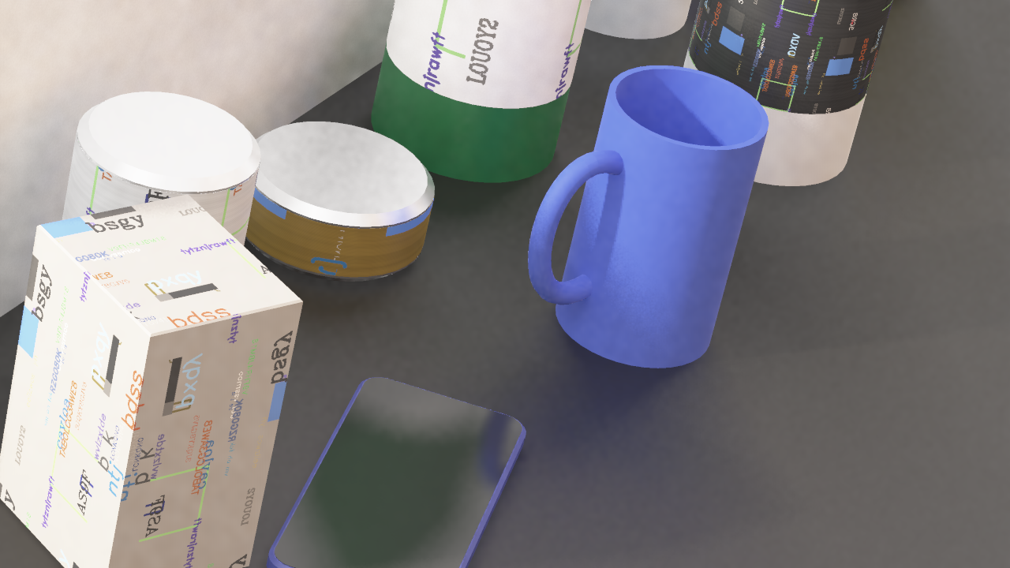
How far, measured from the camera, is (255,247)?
66.76 inches

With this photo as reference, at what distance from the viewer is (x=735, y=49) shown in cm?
181.4

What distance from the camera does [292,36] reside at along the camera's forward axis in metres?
1.76

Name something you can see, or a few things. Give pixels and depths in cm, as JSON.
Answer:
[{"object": "box", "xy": [146, 390], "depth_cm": 141.2}]

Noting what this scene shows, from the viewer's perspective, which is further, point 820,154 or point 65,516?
point 820,154

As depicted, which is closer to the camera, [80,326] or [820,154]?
[80,326]

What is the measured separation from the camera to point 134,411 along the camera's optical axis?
141.6cm

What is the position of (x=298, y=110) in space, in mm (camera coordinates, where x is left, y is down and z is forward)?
(96, -81, 1802)

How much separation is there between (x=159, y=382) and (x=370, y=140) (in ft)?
1.11

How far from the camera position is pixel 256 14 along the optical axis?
171.6cm

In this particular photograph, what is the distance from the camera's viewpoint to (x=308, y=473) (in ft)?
5.13

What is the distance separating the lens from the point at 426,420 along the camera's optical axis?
159.8 cm

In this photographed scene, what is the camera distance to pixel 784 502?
161.5cm

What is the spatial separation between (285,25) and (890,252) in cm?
30.3

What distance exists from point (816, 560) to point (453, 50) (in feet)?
1.04

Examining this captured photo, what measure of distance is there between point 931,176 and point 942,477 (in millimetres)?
263

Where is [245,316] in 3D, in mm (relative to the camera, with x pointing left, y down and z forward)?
(95, 12, 1423)

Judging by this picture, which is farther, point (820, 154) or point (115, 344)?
point (820, 154)
